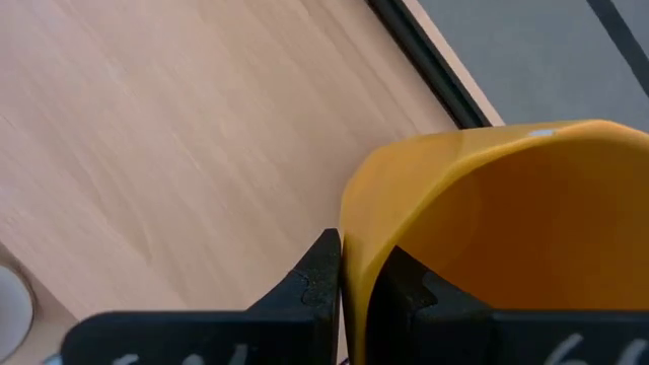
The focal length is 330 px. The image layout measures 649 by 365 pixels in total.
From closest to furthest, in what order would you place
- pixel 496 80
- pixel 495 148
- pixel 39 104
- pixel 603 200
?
pixel 495 148, pixel 603 200, pixel 39 104, pixel 496 80

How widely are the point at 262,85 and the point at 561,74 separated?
1209 mm

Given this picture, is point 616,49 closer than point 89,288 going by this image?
No

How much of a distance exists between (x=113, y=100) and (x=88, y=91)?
0.041ft

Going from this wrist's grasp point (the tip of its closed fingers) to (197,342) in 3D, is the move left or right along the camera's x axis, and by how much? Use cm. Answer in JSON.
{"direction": "left", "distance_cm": 2.4}

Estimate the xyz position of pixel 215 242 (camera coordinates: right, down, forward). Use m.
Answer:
(-0.057, 0.031, 0.176)

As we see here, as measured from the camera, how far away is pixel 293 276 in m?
0.073

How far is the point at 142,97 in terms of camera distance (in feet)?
0.549

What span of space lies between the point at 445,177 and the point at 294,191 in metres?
0.114

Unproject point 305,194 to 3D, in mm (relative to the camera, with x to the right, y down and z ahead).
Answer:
(-9, 5, 176)

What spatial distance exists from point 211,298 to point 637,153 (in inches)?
7.19

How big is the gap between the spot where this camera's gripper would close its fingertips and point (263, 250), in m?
0.083

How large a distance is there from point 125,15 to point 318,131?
0.112 m

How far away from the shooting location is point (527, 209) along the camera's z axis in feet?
0.423

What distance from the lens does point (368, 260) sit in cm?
7.3

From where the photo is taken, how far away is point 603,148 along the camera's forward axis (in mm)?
81

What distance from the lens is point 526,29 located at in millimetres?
1011

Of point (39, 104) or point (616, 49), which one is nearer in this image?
point (39, 104)

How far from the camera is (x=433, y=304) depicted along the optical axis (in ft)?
0.199

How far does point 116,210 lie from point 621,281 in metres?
0.216

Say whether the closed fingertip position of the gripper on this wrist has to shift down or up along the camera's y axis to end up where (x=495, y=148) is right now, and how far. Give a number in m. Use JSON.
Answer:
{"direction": "up", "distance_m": 0.026}

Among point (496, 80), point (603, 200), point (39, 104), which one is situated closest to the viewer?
point (603, 200)

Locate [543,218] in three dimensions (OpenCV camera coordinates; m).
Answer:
(0.085, 0.013, 0.126)

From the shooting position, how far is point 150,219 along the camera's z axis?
17.3 centimetres

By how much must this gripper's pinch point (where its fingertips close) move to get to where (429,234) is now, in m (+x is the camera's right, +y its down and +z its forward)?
(0.037, 0.003, 0.038)

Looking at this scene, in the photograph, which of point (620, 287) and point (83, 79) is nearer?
point (620, 287)

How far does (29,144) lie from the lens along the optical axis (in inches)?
6.52
